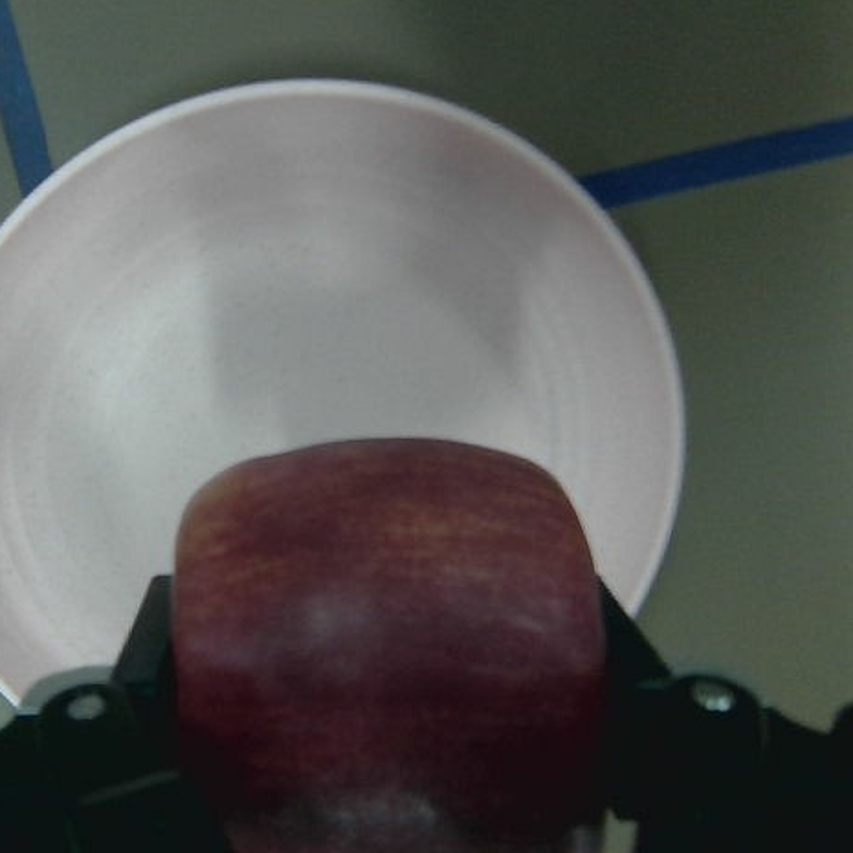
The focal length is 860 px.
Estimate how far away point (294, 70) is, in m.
0.216
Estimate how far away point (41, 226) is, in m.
0.200
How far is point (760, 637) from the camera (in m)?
0.272
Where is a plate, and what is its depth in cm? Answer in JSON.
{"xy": [287, 265], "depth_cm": 22.5}
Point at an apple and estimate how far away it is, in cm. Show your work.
Pixel: (389, 637)
Opposite edges: (173, 645), (604, 645)
Apparent size = 604 - 173 = 431 px
Actual size ~ 6.1 cm
Depth = focal length * actual size / apparent size = 860 * 6.1 / 431 = 12.2 cm
